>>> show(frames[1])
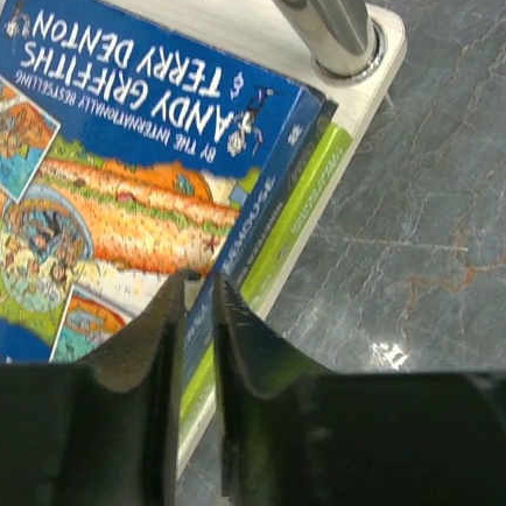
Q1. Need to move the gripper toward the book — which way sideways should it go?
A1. left

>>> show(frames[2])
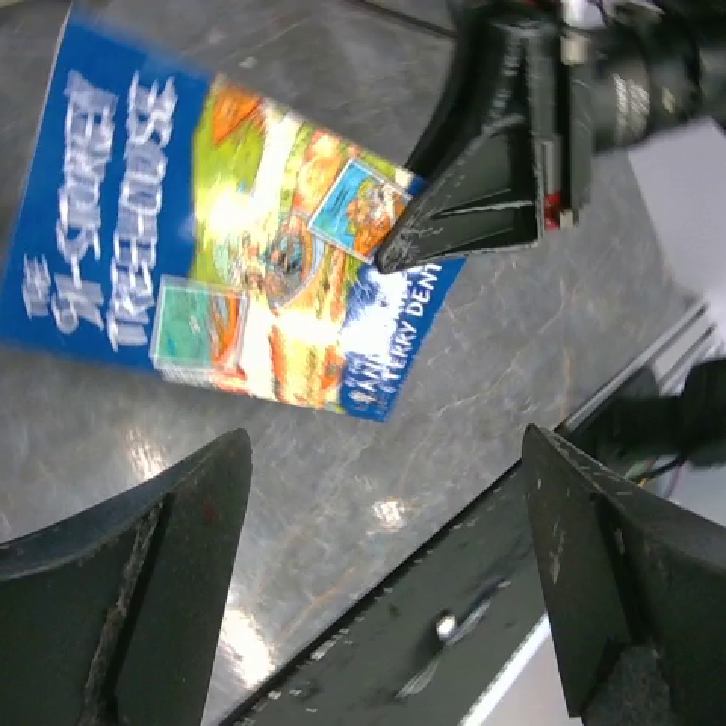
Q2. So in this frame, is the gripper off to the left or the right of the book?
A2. right

